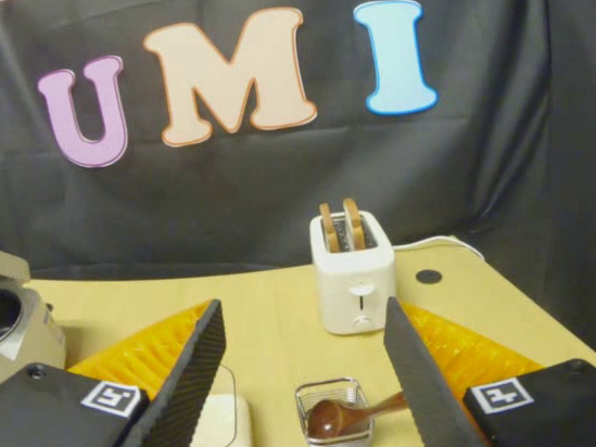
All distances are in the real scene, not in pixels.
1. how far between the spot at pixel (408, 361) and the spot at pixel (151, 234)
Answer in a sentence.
The real-world distance between the spot at pixel (408, 361) and the spot at pixel (151, 234) is approximately 86.4 centimetres.
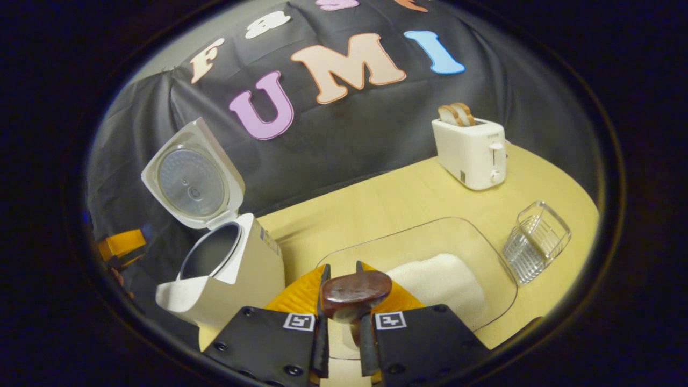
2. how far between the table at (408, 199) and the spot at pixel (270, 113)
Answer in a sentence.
The real-world distance between the table at (408, 199) and the spot at pixel (270, 113) is approximately 62.2 centimetres.
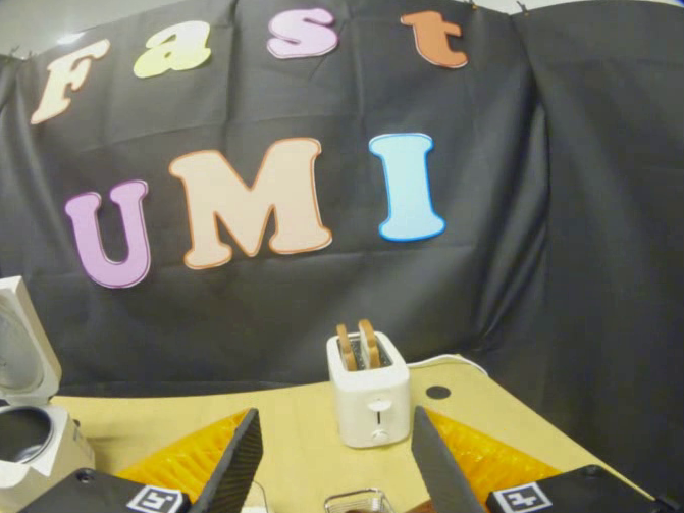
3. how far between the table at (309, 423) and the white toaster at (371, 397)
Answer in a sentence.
The real-world distance between the table at (309, 423) and the white toaster at (371, 397) is approximately 20.7 centimetres.
